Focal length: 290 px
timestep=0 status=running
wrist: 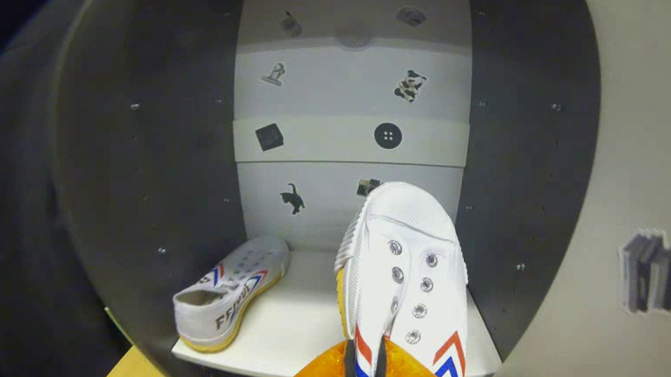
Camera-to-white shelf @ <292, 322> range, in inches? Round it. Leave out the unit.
12
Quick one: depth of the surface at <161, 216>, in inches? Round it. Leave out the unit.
12
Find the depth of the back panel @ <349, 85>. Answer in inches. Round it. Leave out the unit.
16
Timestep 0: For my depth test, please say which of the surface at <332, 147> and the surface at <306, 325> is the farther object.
surface at <332, 147>
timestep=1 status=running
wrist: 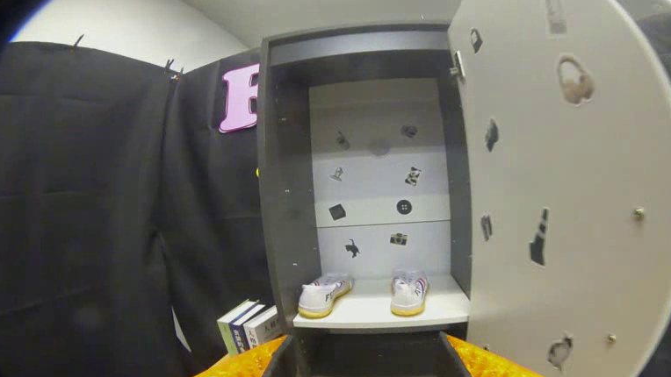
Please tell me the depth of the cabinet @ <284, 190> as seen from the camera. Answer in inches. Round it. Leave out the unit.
24
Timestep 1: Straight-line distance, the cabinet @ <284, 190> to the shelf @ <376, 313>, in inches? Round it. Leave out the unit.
14
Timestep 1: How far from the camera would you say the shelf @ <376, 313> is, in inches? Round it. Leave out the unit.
20
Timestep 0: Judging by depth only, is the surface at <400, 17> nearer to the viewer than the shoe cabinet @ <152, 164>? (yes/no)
No
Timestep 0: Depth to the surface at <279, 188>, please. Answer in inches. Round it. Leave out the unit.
19
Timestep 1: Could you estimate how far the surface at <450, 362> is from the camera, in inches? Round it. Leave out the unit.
4
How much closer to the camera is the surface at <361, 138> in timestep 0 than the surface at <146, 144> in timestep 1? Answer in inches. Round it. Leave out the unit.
21
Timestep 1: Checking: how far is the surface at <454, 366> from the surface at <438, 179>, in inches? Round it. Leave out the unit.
27
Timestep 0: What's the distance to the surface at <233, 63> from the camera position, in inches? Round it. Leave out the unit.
16
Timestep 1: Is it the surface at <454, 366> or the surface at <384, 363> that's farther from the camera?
surface at <384, 363>
